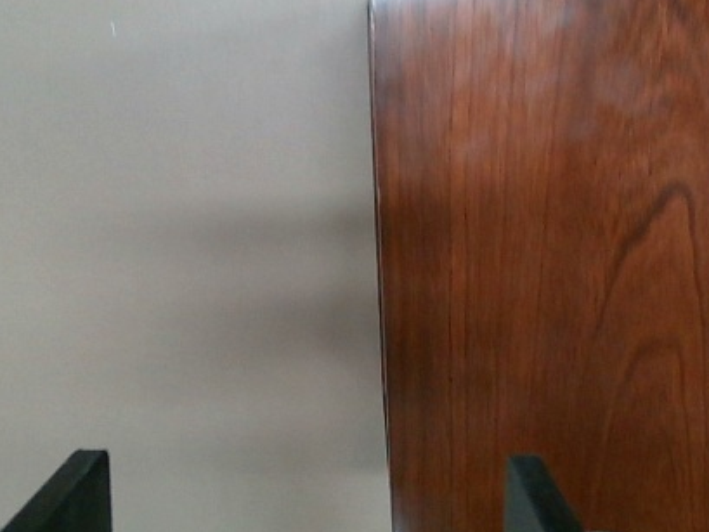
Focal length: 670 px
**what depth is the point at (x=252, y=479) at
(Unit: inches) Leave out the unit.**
25.6

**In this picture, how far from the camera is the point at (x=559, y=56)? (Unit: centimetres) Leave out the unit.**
32.8

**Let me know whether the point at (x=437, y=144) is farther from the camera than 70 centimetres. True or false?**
False.

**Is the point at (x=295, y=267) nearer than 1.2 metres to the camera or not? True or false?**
True.

